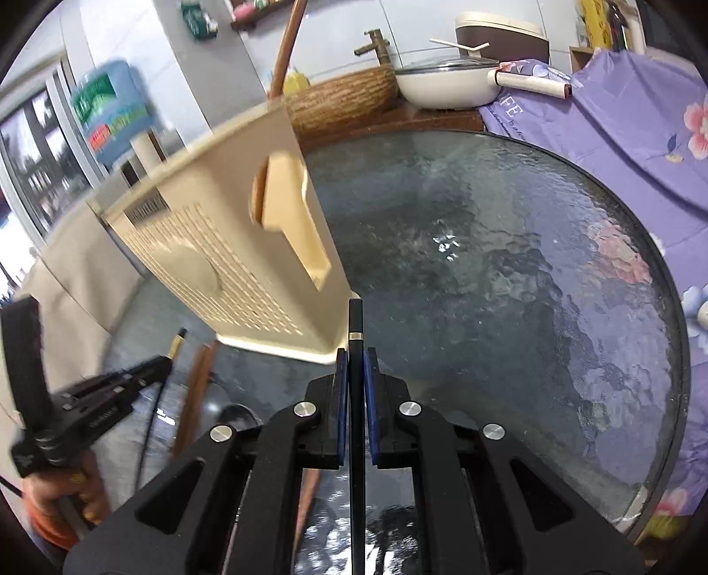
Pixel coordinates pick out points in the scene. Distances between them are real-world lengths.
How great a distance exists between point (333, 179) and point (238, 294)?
1.053ft

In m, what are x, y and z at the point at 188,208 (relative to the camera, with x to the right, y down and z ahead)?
(-0.071, -0.033, 0.098)

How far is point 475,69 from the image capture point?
41.3 centimetres

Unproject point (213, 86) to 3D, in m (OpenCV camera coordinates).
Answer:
(-0.496, -0.709, 0.677)

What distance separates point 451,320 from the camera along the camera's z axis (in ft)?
0.590

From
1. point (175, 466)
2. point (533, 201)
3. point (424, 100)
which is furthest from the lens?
point (424, 100)

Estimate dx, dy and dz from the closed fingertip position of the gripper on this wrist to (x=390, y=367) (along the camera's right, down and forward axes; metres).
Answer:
(0.023, 0.017, 0.041)

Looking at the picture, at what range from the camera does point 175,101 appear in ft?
2.046

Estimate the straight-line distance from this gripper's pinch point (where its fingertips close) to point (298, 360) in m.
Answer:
0.081

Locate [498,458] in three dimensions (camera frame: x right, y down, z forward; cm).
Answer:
(3.6, 4.3, 5.1)

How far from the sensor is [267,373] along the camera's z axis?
19.5cm

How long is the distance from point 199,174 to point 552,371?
0.206 metres

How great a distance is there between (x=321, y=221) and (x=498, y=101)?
0.622 metres

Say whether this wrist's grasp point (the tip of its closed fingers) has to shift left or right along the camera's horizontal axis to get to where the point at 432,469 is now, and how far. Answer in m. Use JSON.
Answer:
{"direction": "right", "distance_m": 0.017}

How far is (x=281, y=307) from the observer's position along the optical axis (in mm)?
145

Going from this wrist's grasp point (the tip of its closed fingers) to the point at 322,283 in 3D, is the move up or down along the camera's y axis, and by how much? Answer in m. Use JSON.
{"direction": "up", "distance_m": 0.038}

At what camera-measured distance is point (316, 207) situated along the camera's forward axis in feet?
0.501

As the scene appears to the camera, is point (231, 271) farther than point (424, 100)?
No

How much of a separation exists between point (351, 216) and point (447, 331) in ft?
0.622

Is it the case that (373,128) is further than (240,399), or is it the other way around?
(373,128)

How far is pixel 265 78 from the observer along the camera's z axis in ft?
2.873

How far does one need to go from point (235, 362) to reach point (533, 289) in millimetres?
248

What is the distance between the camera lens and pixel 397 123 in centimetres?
55.3

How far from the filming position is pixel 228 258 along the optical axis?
0.391ft

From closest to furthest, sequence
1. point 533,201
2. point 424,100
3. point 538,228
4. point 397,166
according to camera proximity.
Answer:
1. point 538,228
2. point 533,201
3. point 397,166
4. point 424,100

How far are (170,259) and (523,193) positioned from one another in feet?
1.097

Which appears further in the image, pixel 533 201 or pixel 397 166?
pixel 397 166
